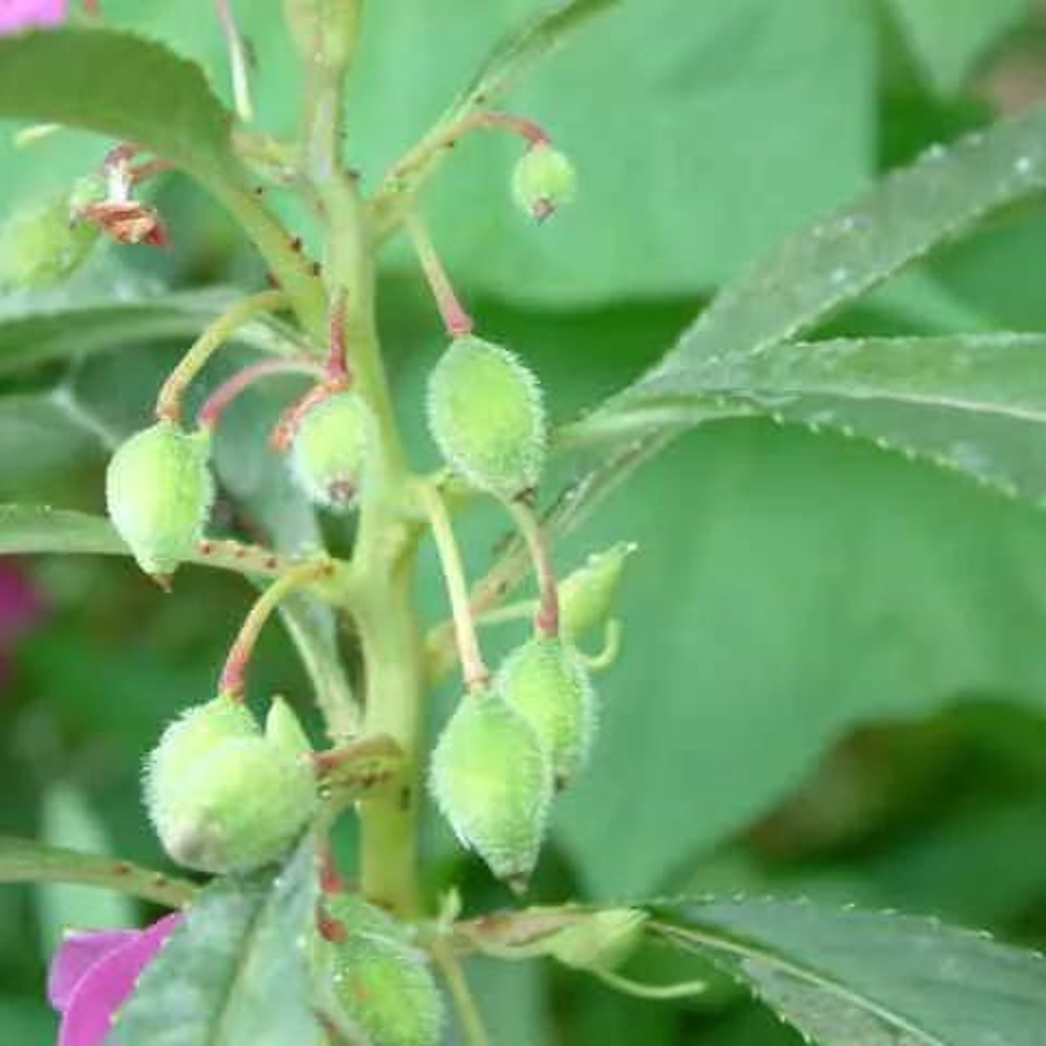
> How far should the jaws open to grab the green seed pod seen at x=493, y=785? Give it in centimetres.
About 0.9 centimeters.
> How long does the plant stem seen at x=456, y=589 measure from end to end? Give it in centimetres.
About 1.7 centimeters.
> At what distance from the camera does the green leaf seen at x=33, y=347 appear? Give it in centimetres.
About 41.5 centimeters.
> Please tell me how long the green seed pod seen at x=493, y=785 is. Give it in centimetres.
About 1.6 centimeters.
